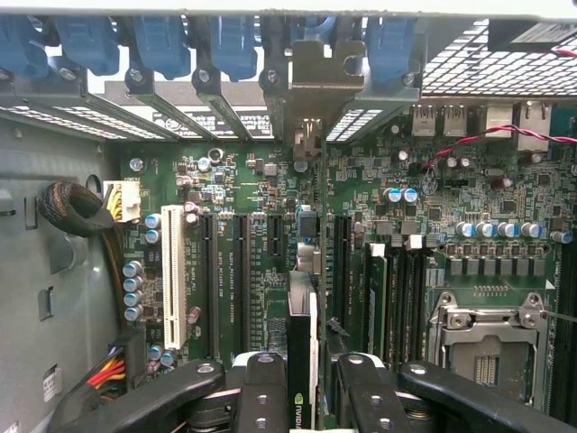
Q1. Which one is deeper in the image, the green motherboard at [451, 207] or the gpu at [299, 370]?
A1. green motherboard

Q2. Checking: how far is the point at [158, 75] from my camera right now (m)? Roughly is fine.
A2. 0.10

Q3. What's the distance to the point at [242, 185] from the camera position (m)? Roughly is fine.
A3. 0.22

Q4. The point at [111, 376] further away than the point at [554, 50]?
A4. yep

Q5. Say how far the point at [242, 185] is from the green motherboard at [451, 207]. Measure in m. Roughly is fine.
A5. 0.13

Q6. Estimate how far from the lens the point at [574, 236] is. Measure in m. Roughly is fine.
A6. 0.22

